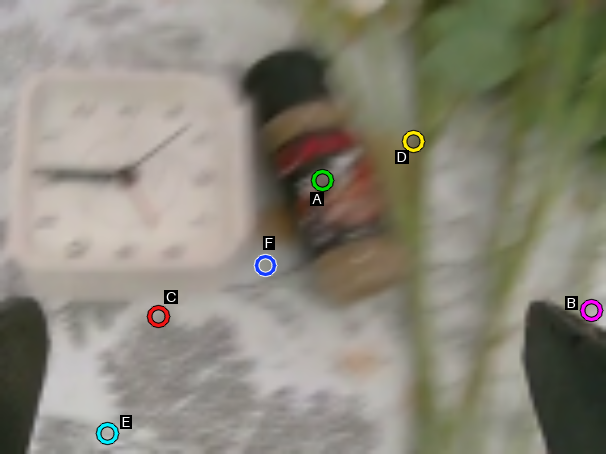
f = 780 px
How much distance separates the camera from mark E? 11.4 inches.
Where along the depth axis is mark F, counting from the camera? 12.9 inches.
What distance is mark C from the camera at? 12.3 inches.
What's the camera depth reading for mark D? 14.3 inches.
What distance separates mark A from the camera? 12.0 inches.
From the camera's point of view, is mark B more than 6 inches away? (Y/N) Y.
